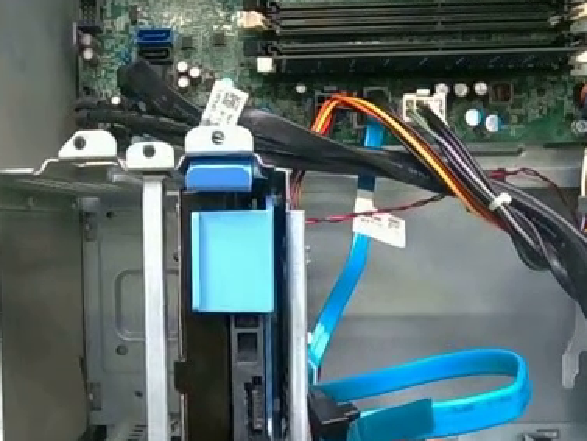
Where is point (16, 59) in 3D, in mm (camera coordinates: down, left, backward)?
(-57, 98, -210)

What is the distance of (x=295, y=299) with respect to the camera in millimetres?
169

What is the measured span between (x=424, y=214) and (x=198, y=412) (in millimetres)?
191

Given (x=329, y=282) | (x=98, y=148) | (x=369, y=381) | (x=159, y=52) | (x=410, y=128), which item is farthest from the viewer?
(x=329, y=282)

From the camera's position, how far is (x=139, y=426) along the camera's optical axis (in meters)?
0.290

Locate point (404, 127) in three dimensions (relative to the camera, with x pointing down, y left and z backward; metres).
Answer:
(-0.037, -0.043, -0.252)

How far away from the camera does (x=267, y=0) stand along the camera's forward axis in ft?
0.933

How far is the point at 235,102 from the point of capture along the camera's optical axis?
0.734 ft

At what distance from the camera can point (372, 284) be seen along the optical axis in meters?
0.320

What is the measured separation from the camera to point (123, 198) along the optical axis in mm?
304

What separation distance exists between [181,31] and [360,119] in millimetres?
98

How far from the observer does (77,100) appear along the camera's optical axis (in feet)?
0.909

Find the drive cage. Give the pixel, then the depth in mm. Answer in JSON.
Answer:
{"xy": [120, 326], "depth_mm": 310}

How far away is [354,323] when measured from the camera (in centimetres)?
31.9

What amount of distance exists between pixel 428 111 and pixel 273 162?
0.075 metres

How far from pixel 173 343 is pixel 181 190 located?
4.2 cm

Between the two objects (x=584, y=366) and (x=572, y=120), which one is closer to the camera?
(x=584, y=366)

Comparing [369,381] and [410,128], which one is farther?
[410,128]
